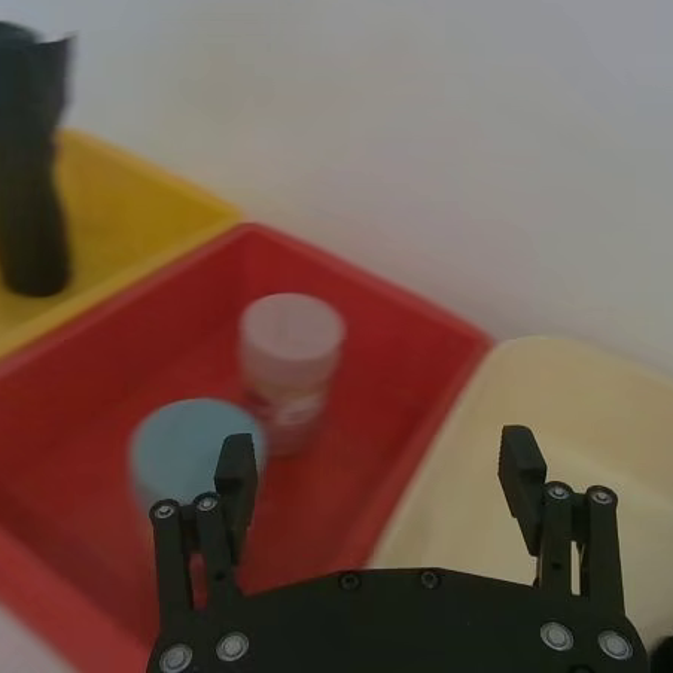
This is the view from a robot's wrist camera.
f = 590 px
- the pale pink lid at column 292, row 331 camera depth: 11.7 in.
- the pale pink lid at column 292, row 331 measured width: 2.0 in.
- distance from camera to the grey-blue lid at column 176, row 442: 9.3 in.
